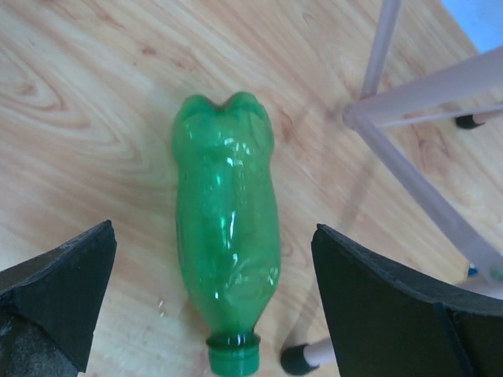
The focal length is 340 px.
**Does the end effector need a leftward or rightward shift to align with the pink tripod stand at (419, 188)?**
Right

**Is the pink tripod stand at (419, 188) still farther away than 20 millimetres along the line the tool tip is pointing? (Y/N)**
Y

